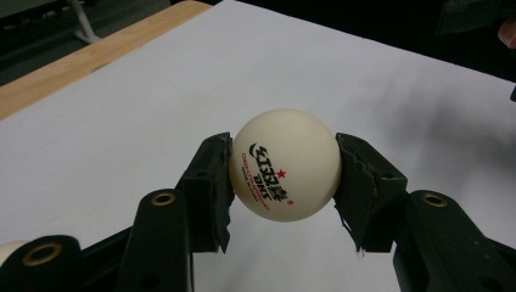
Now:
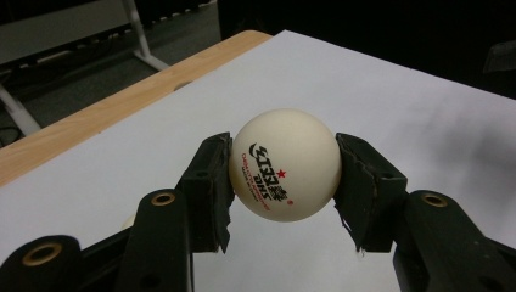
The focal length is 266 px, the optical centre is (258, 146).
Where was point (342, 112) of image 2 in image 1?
[288, 90]
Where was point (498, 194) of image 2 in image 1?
[453, 173]
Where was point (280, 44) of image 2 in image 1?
[220, 14]
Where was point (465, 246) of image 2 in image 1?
on the gripper
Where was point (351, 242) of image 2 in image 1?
[292, 249]
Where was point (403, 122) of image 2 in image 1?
[355, 98]
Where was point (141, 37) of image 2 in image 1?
[81, 14]
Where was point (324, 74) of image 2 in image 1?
[269, 47]
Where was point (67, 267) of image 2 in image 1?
on the gripper
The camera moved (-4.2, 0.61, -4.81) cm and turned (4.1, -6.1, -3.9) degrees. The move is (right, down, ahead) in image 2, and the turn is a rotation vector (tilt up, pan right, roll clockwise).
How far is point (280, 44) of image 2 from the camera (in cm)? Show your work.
Same point in image 1: (220, 14)
Lens distortion: small
Corrected for the turn = (220, 14) rotated by (-4.1, 6.1, 3.9) degrees = (257, 37)
Parallax in x = 257 - 280 = -23 px
Pixels from centre = 257 - 258 = -1 px
Depth = (focal length × move right - pixels from centre × move ahead) / parallax = (266 × (-4.2) - (-1) × (-4.81)) / (-23) = (-1117.2 - 4.81) / (-23) = -1122.01 / (-23) = 48.8 cm
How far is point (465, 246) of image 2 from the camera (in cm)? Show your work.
Same point in image 1: it moves with the camera, so can't triangulate
Depth by eye ≈ 4.8 cm
